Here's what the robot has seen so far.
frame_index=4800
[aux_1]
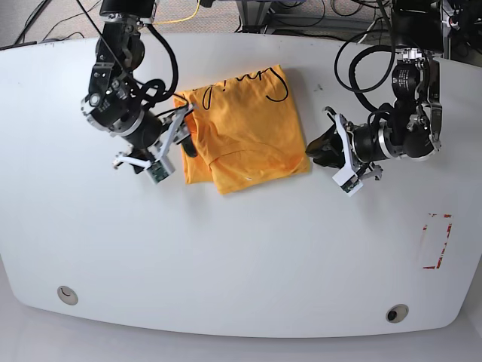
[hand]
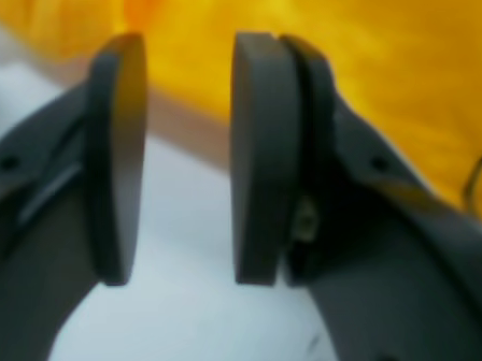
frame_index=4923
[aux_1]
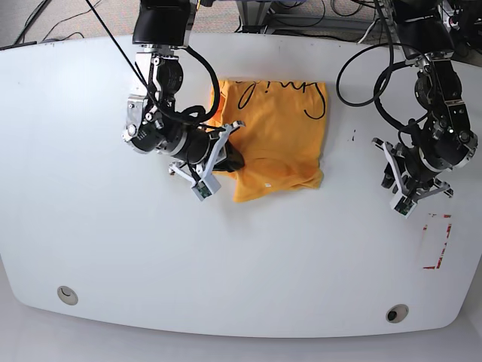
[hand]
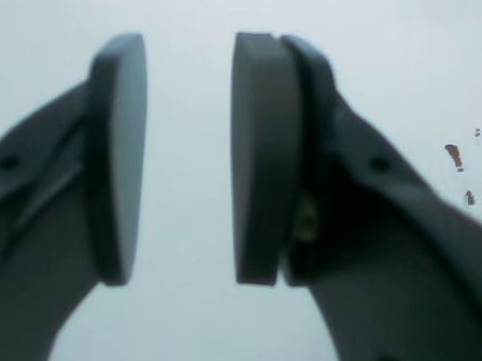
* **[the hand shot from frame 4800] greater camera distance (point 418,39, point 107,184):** point 418,39
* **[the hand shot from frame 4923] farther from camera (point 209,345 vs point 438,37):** point 209,345
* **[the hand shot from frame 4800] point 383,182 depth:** 8.4 centimeters
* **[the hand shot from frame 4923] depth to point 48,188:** 8.1 centimeters
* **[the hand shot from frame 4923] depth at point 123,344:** 25.8 centimeters
